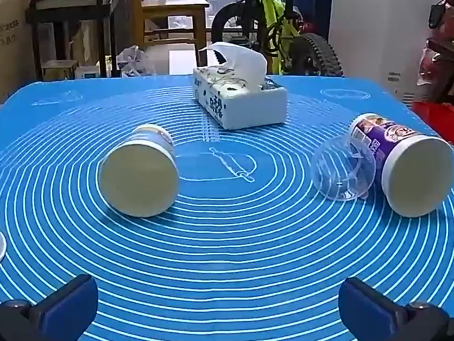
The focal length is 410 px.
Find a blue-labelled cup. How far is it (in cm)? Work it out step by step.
Position in the image: (141, 170)
Opposite edges: (98, 179), (176, 165)
Span in pixels = √((176 − 98)² + (179 − 165)²) = 79 px
Real span ≈ 6.8 cm
Distance from the camera = focal length × real span / span in pixels = 410 × 6.8 / 79 = 35.3 cm
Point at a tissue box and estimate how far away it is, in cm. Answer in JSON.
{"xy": [239, 94], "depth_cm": 48.9}
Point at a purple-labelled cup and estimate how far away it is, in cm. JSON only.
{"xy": [407, 163], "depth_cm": 33.0}
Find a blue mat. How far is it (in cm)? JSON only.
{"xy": [220, 263], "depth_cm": 30.6}
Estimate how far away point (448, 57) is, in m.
1.108
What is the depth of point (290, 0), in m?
1.104
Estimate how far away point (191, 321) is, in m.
0.257
